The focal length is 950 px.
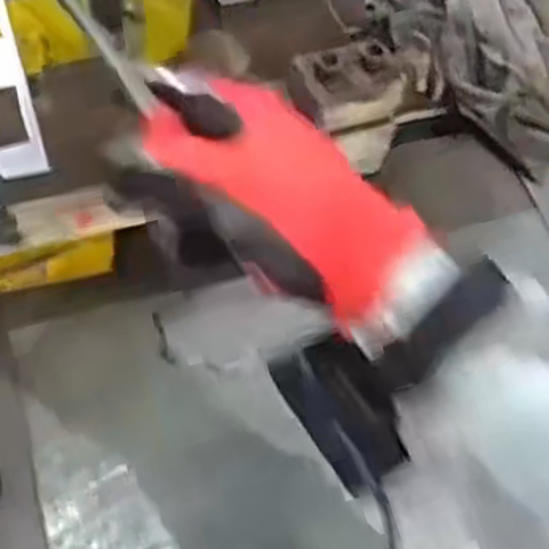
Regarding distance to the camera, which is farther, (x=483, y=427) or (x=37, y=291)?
(x=37, y=291)

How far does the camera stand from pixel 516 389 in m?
0.376

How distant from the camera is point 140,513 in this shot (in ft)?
1.930

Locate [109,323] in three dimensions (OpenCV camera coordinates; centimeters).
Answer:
(-10.8, 3.2, 62.7)

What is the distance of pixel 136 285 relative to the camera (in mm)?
627

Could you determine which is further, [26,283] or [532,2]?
[532,2]

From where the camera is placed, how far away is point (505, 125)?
2.451ft

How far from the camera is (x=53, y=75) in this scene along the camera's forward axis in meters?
0.576

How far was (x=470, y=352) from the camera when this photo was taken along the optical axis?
1.238ft

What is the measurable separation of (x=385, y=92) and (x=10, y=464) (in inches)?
12.88

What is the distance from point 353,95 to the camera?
0.571 metres

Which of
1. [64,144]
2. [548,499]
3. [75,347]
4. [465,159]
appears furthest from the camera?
[465,159]

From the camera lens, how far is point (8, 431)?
60.3cm

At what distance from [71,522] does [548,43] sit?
20.26 inches

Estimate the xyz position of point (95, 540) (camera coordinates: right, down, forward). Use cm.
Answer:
(-10.6, 15.6, 57.8)

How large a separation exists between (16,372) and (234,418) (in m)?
0.144

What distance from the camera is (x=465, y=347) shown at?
37.7 cm

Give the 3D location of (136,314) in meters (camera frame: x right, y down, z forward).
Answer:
(-0.091, 0.026, 0.629)

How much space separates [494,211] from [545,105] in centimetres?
9.5

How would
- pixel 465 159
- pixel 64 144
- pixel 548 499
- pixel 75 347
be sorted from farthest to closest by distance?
pixel 465 159 > pixel 75 347 > pixel 64 144 > pixel 548 499

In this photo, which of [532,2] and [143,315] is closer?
[143,315]

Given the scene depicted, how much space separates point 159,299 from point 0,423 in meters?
0.126

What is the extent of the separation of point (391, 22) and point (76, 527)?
1.563ft
